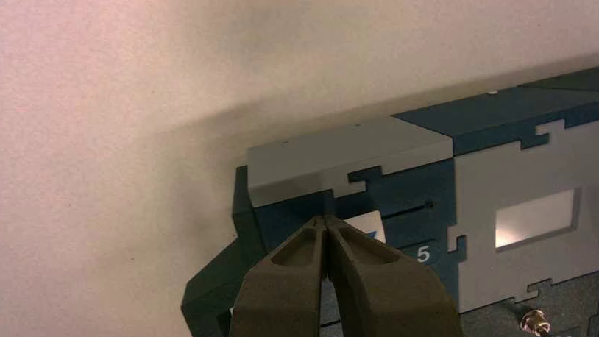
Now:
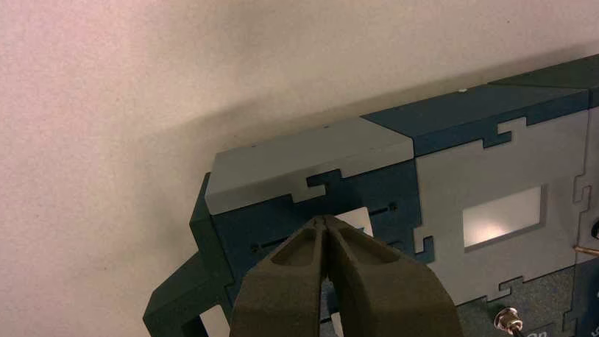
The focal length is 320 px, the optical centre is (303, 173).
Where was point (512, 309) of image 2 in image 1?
[539, 311]
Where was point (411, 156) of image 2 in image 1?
[450, 155]
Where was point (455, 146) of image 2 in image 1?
[493, 146]
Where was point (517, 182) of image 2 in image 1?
[551, 185]
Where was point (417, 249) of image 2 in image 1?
[450, 248]
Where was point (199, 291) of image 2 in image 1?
[236, 283]
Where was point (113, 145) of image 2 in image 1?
[147, 137]
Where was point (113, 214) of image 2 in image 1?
[143, 205]
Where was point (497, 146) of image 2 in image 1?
[535, 147]
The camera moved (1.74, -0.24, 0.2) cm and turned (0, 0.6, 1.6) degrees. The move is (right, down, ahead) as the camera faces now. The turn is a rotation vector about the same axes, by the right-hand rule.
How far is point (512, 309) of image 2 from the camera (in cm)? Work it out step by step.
Same point in image 1: (539, 311)
Lens distortion: small
With the camera's turn undone = (539, 311) rotated by (0, -0.6, -1.6) degrees = (538, 303)
Disparity in x = 538 - 512 = 26 px
Pixels from centre = 538 - 303 = 235 px
Depth = (focal length · move right - pixels from centre · move ahead) / disparity = (320 · 1.74 - 235 · 0.2) / 26 = (556.8 - 47) / 26 = 509.8 / 26 = 19.6 cm
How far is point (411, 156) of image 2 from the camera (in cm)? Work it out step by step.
Same point in image 1: (450, 155)
Lens distortion: small
With the camera's turn undone = (450, 155) rotated by (0, -0.6, -1.6) degrees = (445, 151)
Disparity in x = 445 - 411 = 34 px
Pixels from centre = 445 - 303 = 142 px
Depth = (focal length · move right - pixels from centre · move ahead) / disparity = (320 · 1.74 - 142 · 0.2) / 34 = (556.8 - 28.4) / 34 = 528.4 / 34 = 15.5 cm
